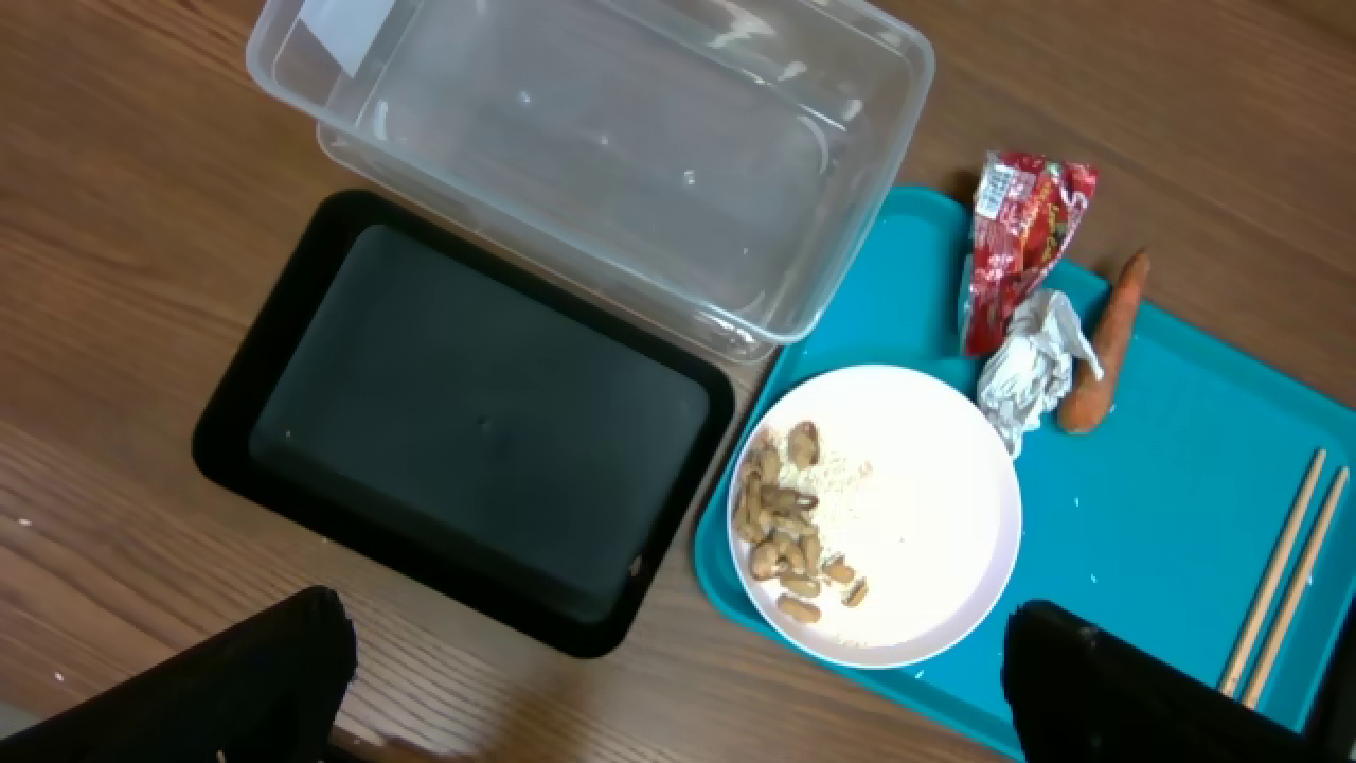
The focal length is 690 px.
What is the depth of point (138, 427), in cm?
41.6
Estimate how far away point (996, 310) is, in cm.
42.6
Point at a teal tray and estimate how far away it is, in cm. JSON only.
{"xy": [1160, 494], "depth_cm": 46.0}
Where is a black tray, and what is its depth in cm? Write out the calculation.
Location: (450, 414)
Endpoints: (257, 320), (674, 528)
Size in pixels = √((674 - 257)² + (528 - 320)²) = 466 px
Physical size ≈ 28.3 cm
Depth = focal length × physical size / size in pixels = 690 × 28.3 / 466 = 41.9 cm
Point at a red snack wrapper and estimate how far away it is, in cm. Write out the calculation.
Location: (1032, 198)
Endpoints: (990, 350), (1045, 158)
Size in pixels = √((1045 - 990)² + (350 - 158)²) = 200 px
Physical size ≈ 12.3 cm
Depth = focal length × physical size / size in pixels = 690 × 12.3 / 200 = 42.4 cm
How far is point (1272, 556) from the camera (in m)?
0.463
